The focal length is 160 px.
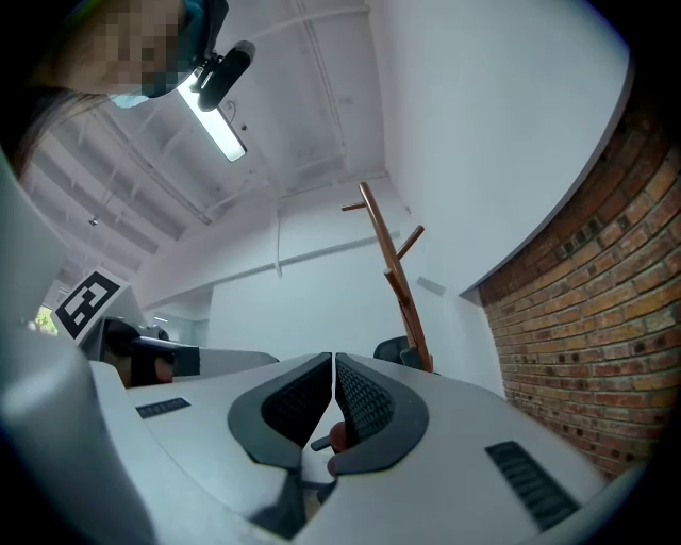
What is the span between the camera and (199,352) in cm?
8.1

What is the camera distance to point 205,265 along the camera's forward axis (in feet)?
5.923

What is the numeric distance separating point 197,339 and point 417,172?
2.915m

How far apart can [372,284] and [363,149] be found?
150.2cm

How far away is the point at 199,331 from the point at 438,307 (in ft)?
8.412

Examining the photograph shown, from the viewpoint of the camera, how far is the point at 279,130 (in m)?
1.329

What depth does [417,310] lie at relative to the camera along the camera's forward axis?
1076 mm

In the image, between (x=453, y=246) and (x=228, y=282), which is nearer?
(x=453, y=246)

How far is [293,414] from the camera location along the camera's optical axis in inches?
2.52

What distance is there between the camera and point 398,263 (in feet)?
1.113

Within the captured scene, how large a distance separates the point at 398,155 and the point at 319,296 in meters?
1.494

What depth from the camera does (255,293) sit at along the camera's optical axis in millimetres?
1489

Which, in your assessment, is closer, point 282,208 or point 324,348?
point 324,348

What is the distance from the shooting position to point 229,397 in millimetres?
48

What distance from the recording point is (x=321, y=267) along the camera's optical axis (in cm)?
144.6

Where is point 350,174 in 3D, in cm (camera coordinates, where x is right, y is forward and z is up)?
(11.9, 180.7, 120.7)

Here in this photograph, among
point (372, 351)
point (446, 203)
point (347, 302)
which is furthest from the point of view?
point (347, 302)

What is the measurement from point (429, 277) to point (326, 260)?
2.881 ft

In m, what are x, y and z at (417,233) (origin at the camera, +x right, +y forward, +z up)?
(0.171, 0.334, 0.085)

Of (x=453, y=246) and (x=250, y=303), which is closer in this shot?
(x=453, y=246)

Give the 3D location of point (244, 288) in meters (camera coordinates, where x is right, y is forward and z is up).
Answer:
(-1.019, 1.542, -0.182)

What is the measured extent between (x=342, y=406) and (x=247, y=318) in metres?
1.629

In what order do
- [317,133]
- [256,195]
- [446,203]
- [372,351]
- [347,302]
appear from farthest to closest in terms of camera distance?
[256,195], [317,133], [347,302], [372,351], [446,203]
